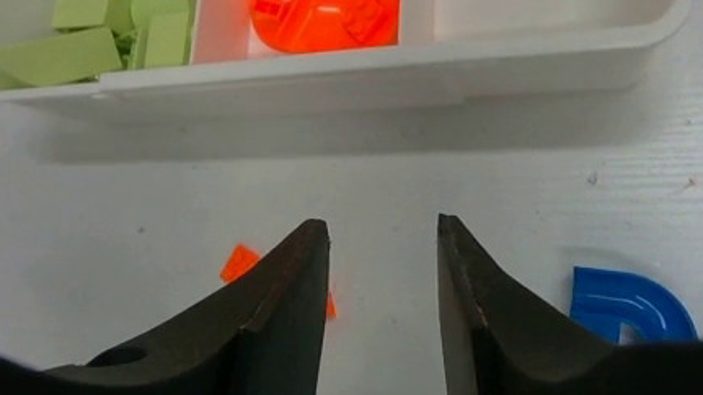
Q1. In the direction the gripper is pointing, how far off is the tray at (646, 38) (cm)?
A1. 5.2 centimeters

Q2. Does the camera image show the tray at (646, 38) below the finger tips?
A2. No

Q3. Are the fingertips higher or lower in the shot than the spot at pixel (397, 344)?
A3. Higher

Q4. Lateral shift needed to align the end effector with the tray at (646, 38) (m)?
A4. Right 0.071 meters

